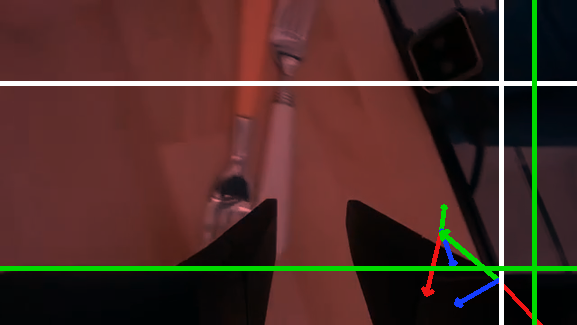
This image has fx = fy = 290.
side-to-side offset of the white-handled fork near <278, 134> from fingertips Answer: Estimate: 1.8 centimetres left.
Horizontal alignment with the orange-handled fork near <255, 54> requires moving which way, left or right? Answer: From what I can see, left.
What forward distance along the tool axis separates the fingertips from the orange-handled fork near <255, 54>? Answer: 9.2 centimetres in the pointing direction.
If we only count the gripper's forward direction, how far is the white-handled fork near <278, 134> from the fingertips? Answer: Approx. 7.1 centimetres.
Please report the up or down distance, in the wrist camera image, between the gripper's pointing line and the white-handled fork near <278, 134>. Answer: Jog 1.3 centimetres up.
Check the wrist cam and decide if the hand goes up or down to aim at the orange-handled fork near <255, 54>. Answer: Up, toward the orange-handled fork near <255, 54>.
